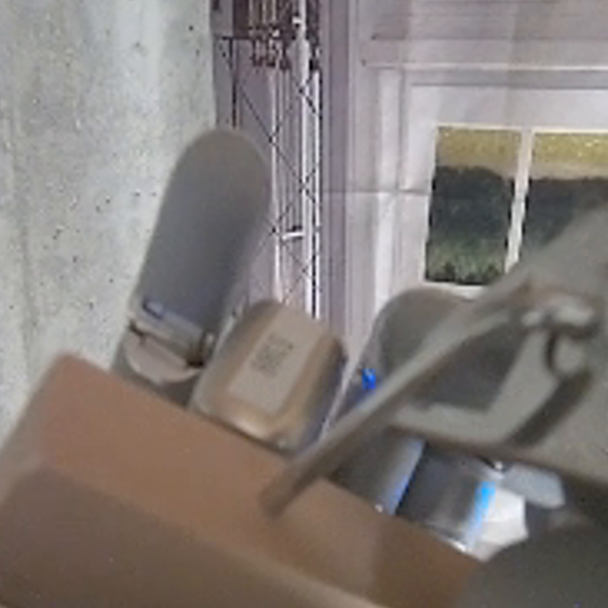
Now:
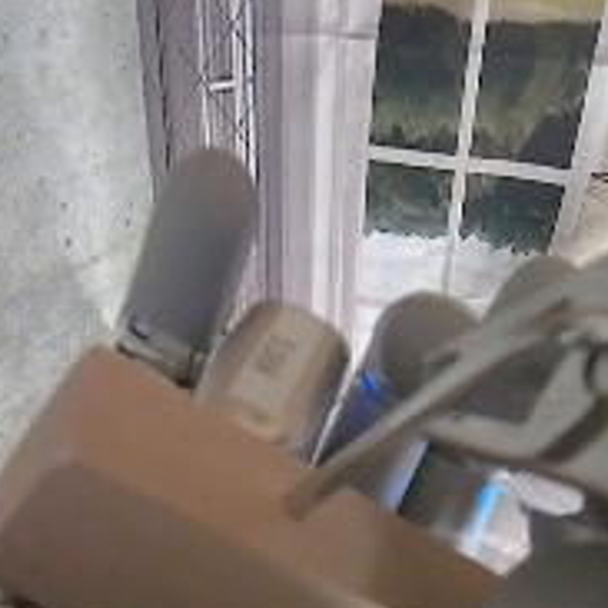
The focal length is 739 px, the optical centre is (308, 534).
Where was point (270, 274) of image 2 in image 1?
hidden
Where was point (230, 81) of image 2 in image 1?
[300, 231]
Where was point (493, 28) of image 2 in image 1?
[534, 184]
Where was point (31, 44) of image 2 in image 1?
[126, 206]
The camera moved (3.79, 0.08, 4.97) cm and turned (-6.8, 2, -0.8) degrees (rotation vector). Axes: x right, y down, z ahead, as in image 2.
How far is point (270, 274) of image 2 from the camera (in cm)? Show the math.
Same point in image 1: hidden, so can't triangulate
Estimated depth: about 72.3 cm
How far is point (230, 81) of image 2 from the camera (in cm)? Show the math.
Same point in image 1: (300, 231)
Lens distortion: small, but non-square pixels can throw off triangulation
Estimated depth: about 61.9 cm
